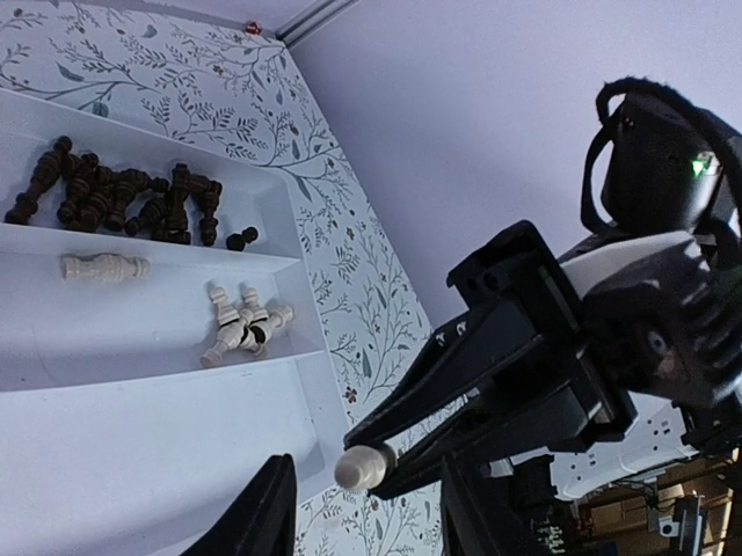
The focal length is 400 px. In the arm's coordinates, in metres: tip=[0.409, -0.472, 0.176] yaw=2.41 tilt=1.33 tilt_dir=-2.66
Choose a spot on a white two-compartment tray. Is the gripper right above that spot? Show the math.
White two-compartment tray: at (130, 445)
Going straight down, the gripper lands at: (117, 478)
Error right in the picture ~ 0.003 m
Error up in the picture ~ 0.021 m
Picture right, in the arm's axes = (cos(yaw), sin(yaw)) = (cos(2.41), sin(2.41)) = (-0.744, 0.668)
Picture up, in the arm's axes = (-sin(yaw), cos(yaw)) = (-0.668, -0.744)
Move = error right * picture right + error up * picture up = 0.003 * (-0.744, 0.668) + 0.021 * (-0.668, -0.744) = (-0.016, -0.014) m
Goal = tip + move = (0.409, -0.472) + (-0.016, -0.014) = (0.393, -0.486) m
Length of the move = sqrt((-0.016)**2 + (-0.014)**2) = 0.021 m
Lined up (within 0.02 m)? 0.021 >= 0.02, so no
